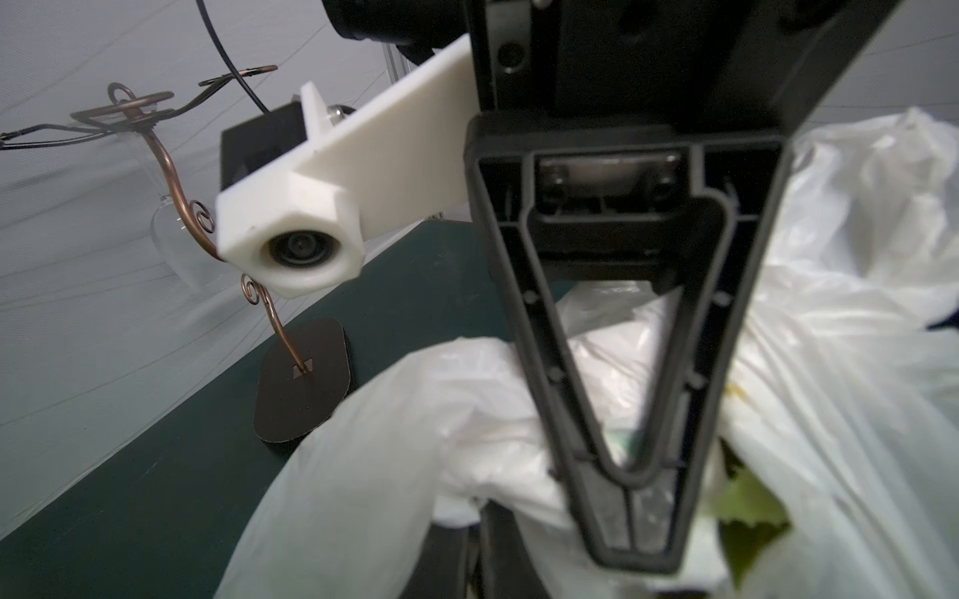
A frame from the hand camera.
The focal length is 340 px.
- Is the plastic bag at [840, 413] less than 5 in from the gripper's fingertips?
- Yep
